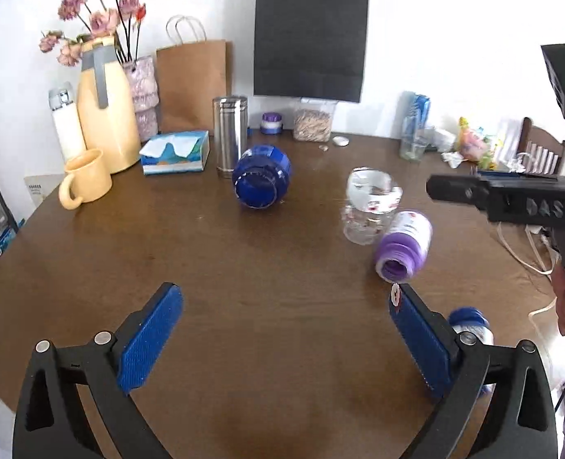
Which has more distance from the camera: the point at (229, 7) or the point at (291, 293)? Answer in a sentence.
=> The point at (229, 7) is further.
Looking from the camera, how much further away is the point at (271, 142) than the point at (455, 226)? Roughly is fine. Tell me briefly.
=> Approximately 8 inches.
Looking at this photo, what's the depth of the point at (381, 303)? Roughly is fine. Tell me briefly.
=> Depth: 11 inches.
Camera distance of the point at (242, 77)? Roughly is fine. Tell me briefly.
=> 23 inches or so.
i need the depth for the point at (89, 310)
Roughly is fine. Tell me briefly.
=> Depth: 9 inches.
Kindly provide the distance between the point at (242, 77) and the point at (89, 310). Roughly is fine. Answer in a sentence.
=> I get 25 inches.
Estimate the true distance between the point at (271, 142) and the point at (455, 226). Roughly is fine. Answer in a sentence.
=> It's about 18 inches.
